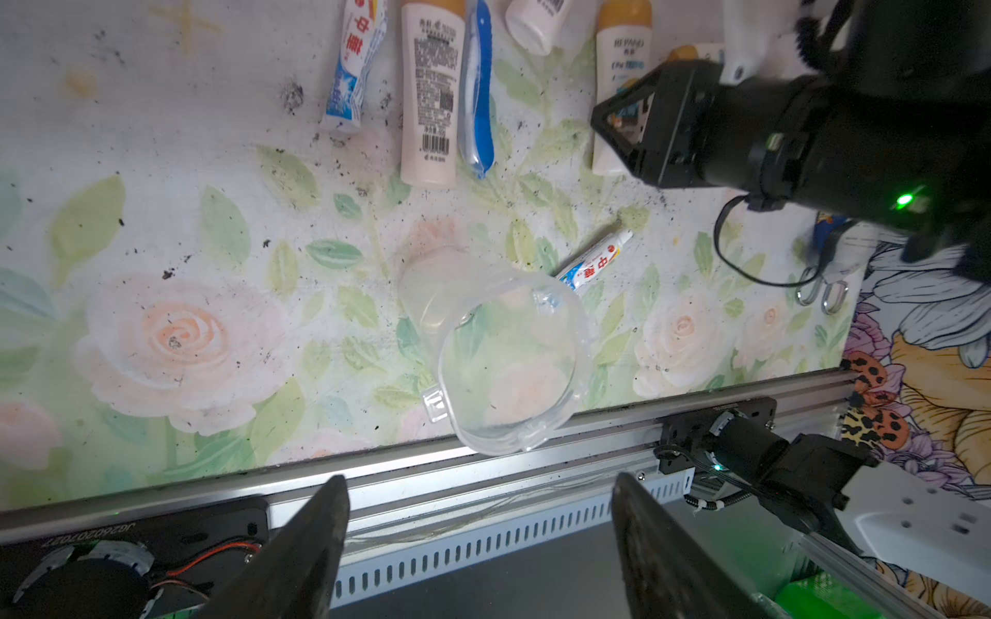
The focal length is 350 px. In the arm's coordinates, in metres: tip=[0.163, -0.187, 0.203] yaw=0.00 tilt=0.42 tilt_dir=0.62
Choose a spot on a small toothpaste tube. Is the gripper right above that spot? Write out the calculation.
Small toothpaste tube: at (595, 261)
Spot straight below the gripper: (401, 312)
Gap right in the image ≈ 0.170 m
Gap up in the image ≈ 0.031 m
Image right, in the arm's axes = (cos(yaw), sin(yaw)) = (cos(0.00), sin(0.00)) = (1.000, 0.000)
Image up, in the arm's axes = (-sin(yaw), cos(yaw)) = (0.000, 1.000)
Move = gap right · image right + gap up · image up = 0.170 · (1.000, 0.000) + 0.031 · (0.000, 1.000) = (0.170, 0.031) m
Target = tip + move = (0.163, -0.187) + (0.170, 0.031) = (0.333, -0.156) m
Length of the move = √(0.170² + 0.031²) = 0.173 m
Lined up (within 0.02 m)? 0.173 ≥ 0.02, so no
